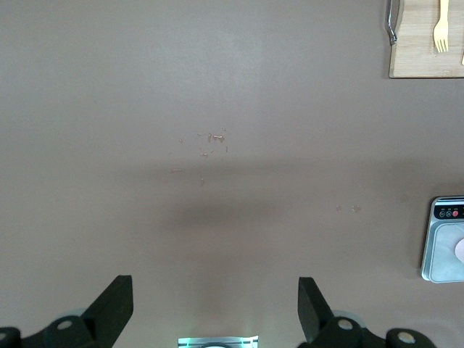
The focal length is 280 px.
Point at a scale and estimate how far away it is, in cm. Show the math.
Pixel: (444, 251)
Opposite edges: (442, 196), (442, 282)
Apparent size = 282 - 196 = 86 px
True size ≈ 19.7 cm
Distance = focal length * true size / apparent size = 280 * 19.7 / 86 = 64.1 cm
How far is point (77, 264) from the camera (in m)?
0.615
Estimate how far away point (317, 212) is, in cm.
60.9
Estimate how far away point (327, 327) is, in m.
0.104
